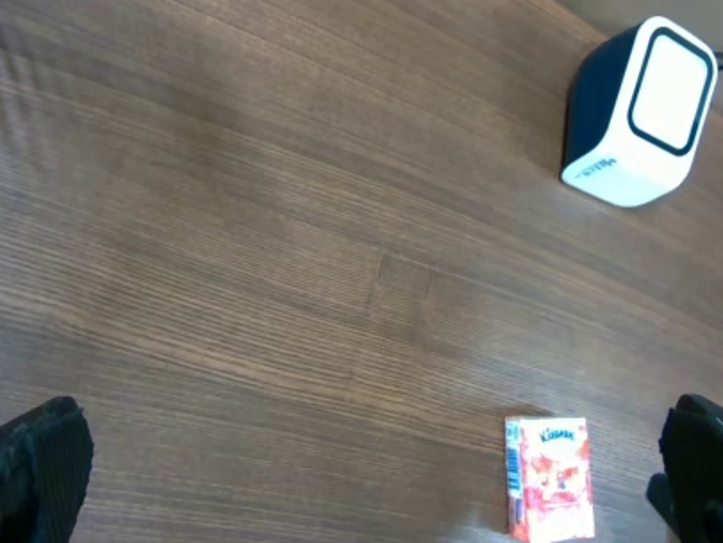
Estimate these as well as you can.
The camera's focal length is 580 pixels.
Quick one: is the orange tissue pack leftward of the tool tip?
Nope

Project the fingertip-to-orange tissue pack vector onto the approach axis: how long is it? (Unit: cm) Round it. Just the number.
21

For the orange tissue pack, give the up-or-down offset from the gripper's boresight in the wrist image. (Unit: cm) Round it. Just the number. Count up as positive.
-22

